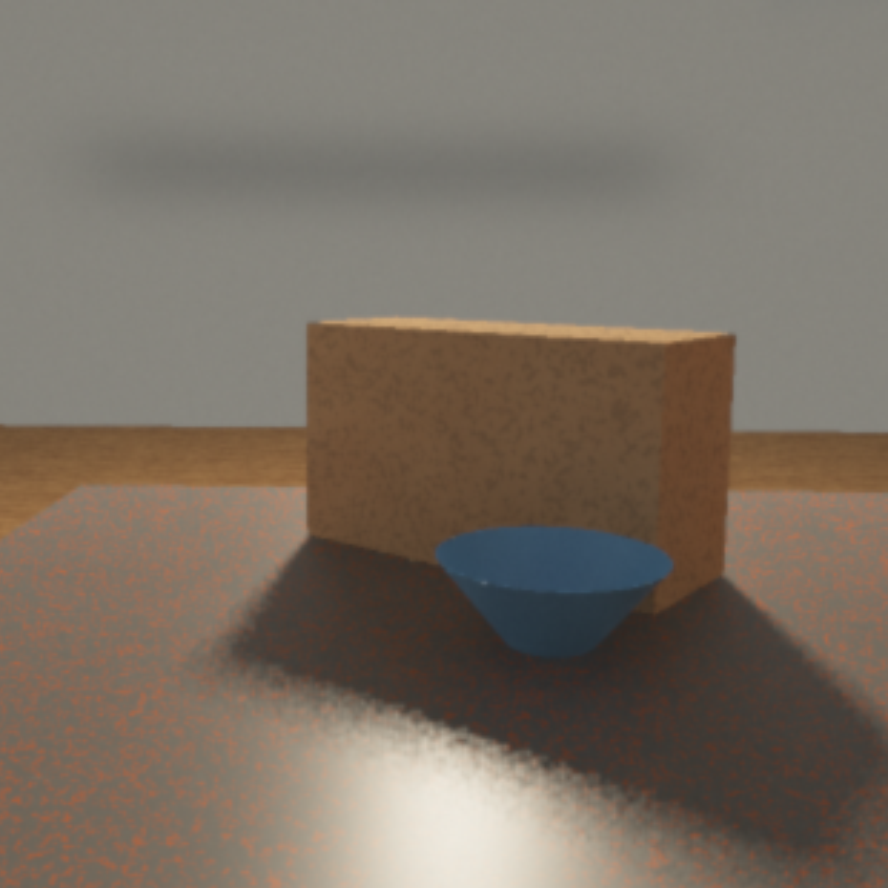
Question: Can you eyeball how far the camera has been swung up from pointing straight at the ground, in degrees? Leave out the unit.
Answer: 80

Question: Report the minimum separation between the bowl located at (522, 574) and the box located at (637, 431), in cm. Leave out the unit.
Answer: 0.7

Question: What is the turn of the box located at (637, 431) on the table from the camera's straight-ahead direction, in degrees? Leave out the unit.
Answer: 54

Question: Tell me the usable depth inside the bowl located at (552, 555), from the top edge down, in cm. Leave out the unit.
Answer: 3.2

